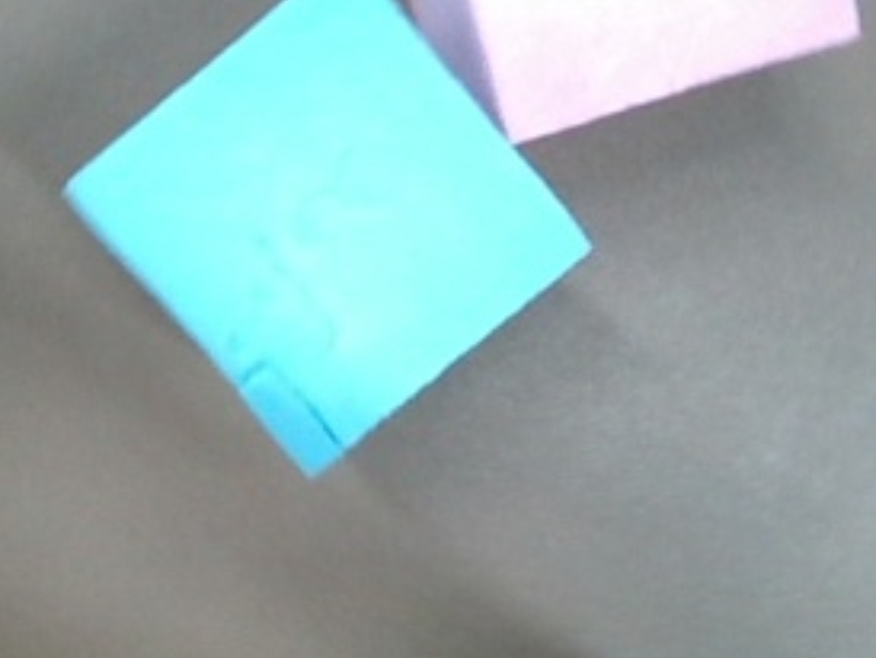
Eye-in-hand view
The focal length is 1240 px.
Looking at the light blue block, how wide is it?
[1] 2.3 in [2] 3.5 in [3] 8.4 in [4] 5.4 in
1

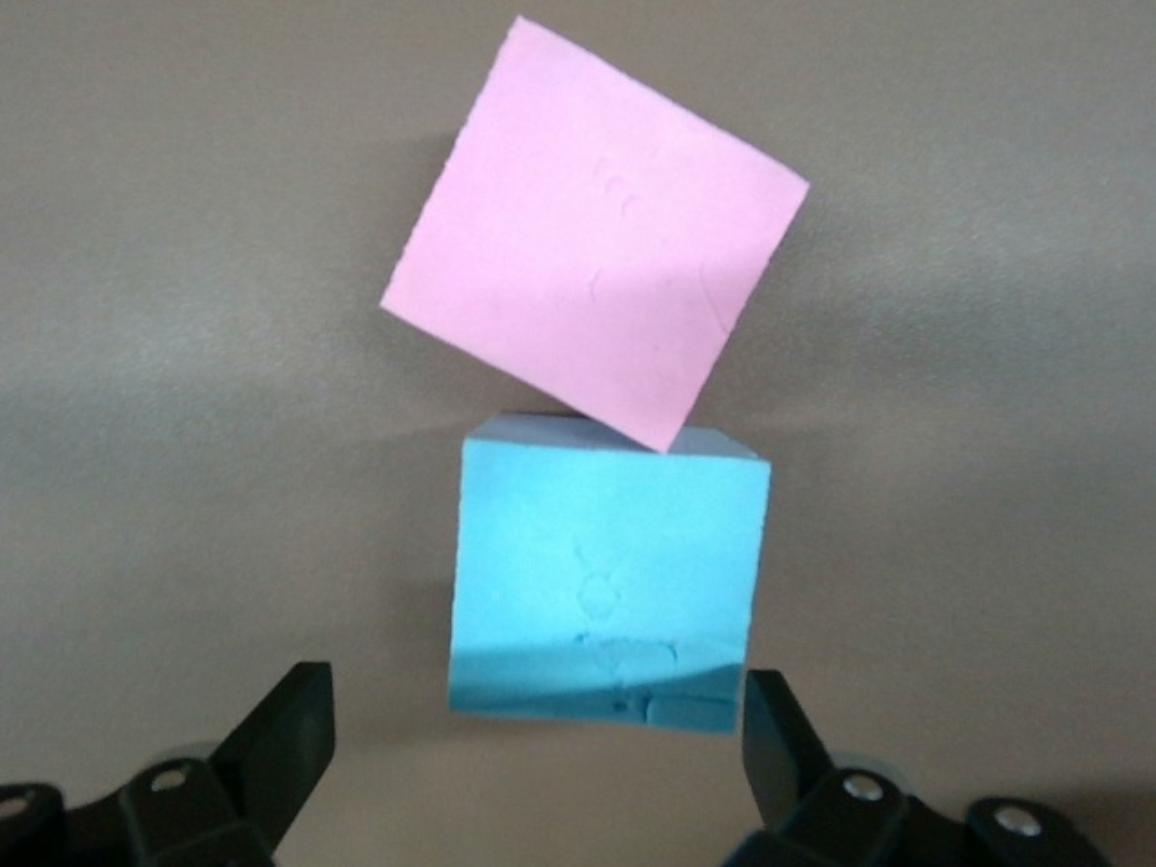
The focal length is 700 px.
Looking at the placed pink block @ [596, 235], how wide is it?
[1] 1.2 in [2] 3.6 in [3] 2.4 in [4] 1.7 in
3

